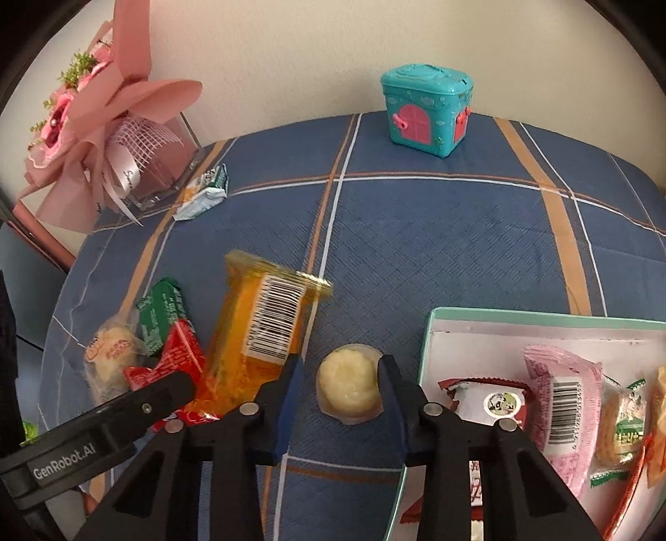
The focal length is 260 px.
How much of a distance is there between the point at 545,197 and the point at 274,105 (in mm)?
367

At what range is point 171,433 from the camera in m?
0.060

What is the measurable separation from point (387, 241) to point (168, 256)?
22.8cm

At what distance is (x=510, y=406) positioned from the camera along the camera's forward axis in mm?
95

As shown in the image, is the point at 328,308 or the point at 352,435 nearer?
the point at 352,435

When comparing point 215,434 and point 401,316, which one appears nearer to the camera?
point 215,434

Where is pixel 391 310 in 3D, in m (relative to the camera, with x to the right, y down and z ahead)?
(0.034, 0.011, 0.160)

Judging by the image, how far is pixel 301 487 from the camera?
0.121 meters

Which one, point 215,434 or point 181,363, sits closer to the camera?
point 215,434

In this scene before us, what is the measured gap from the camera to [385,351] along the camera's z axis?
0.492 ft

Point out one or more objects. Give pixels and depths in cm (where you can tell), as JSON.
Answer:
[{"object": "clear vase", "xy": [168, 166]}, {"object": "orange packet", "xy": [258, 329], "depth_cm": 12.8}, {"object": "green-white packet", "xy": [204, 196], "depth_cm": 23.5}, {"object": "small pale yellow jelly cup", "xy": [349, 385], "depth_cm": 11.3}, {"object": "mint-rimmed box", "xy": [433, 333]}, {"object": "teal toy house box", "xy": [426, 112], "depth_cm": 18.2}]

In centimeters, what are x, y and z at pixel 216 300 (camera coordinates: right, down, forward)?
(-9.9, 0.6, 19.3)

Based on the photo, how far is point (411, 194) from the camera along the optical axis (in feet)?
0.651

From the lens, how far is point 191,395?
0.381 feet

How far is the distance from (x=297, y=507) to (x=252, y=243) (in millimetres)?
206

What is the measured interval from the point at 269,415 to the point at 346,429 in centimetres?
7.3

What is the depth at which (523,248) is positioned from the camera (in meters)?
0.156

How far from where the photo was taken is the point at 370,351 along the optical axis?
0.412 ft
